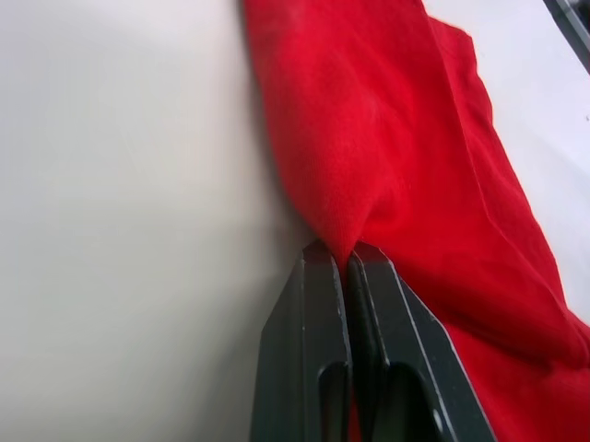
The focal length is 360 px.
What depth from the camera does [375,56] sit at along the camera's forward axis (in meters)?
0.154

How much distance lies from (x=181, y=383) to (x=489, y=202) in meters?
0.127

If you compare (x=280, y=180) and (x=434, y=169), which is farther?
(x=434, y=169)

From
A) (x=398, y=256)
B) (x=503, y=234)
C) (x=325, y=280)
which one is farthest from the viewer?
(x=503, y=234)

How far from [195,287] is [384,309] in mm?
43

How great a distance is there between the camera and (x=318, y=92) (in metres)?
0.102

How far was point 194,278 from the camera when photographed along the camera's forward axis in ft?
0.272

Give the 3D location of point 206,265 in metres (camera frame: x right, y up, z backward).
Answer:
(-0.021, -0.011, -0.086)

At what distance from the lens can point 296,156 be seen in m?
0.093

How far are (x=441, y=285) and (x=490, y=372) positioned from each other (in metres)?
0.028

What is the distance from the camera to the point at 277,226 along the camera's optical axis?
98 mm

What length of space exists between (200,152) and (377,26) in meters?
0.114

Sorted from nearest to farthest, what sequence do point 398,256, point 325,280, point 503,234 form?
point 325,280
point 398,256
point 503,234

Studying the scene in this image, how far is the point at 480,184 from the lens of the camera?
0.472ft

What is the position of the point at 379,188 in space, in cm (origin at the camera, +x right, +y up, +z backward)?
(2.2, 0.8, -9.5)

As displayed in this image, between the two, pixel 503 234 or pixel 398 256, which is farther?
pixel 503 234

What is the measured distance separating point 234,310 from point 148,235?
0.026m

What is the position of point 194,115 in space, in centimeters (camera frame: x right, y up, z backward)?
(-2.8, 2.9, -10.0)

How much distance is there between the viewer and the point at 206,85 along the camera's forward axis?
0.106 meters

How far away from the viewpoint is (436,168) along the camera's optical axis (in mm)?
137

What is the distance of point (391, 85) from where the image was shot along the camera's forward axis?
15.1cm

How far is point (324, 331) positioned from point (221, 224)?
0.043 meters

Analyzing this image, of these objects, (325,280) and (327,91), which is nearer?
(325,280)
